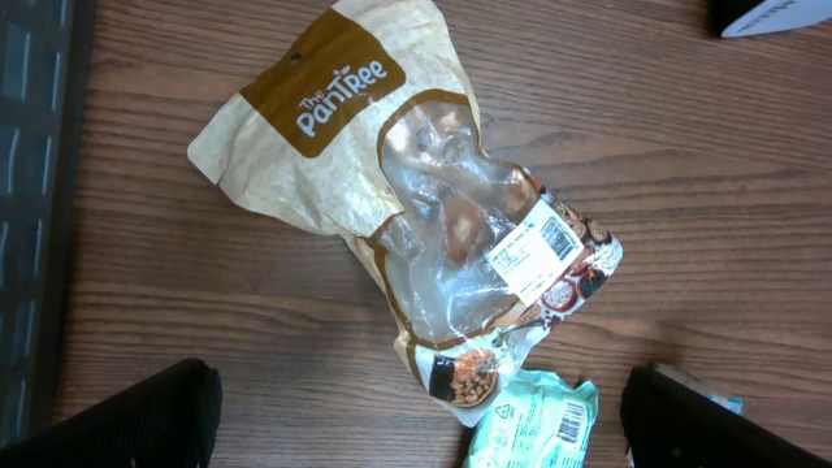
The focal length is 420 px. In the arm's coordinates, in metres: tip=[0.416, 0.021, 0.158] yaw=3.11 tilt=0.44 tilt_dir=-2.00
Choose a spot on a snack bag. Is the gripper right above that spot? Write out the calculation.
Snack bag: at (336, 148)
Where the gripper would land: (367, 276)
Gap right in the picture ≈ -0.018 m
Gap up in the picture ≈ 0.068 m
Picture right, in the arm's axes = (cos(yaw), sin(yaw)) = (cos(3.11), sin(3.11)) = (-1.000, 0.032)
Picture up, in the arm's axes = (-sin(yaw), cos(yaw)) = (-0.032, -1.000)
Move = gap right · picture right + gap up · picture up = -0.018 · (-1.000, 0.032) + 0.068 · (-0.032, -1.000) = (0.016, -0.069) m
Goal = tip + move = (0.416, 0.021) + (0.016, -0.069) = (0.432, -0.048) m
Length of the move = √(0.016² + (-0.069)²) = 0.071 m
Lined up (within 0.02 m)? 0.071 ≥ 0.02, so no
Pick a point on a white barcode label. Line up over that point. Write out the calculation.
White barcode label: at (529, 259)
Where the gripper would land: (367, 276)
Gap right in the picture ≈ 0.086 m
Gap up in the picture ≈ 0.014 m
Picture right, in the arm's axes = (cos(yaw), sin(yaw)) = (cos(3.11), sin(3.11)) = (-1.000, 0.032)
Picture up, in the arm's axes = (-sin(yaw), cos(yaw)) = (-0.032, -1.000)
Move = gap right · picture right + gap up · picture up = 0.086 · (-1.000, 0.032) + 0.014 · (-0.032, -1.000) = (-0.086, -0.011) m
Goal = tip + move = (0.416, 0.021) + (-0.086, -0.011) = (0.330, 0.010) m
Length of the move = √((-0.086)² + (-0.011)²) = 0.087 m
Lined up before moving (within 0.02 m)? 0.087 ≥ 0.02, so no
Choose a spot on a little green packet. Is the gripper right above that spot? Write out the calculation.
Little green packet: at (536, 424)
Where the gripper would land: (367, 276)
Gap right in the picture ≈ 0.101 m
Gap up in the picture ≈ -0.090 m
Picture right, in the arm's axes = (cos(yaw), sin(yaw)) = (cos(3.11), sin(3.11)) = (-1.000, 0.032)
Picture up, in the arm's axes = (-sin(yaw), cos(yaw)) = (-0.032, -1.000)
Move = gap right · picture right + gap up · picture up = 0.101 · (-1.000, 0.032) + (-0.090) · (-0.032, -1.000) = (-0.098, 0.093) m
Goal = tip + move = (0.416, 0.021) + (-0.098, 0.093) = (0.318, 0.114) m
Length of the move = √((-0.098)² + 0.093²) = 0.135 m
Lined up (within 0.02 m)? 0.135 ≥ 0.02, so no
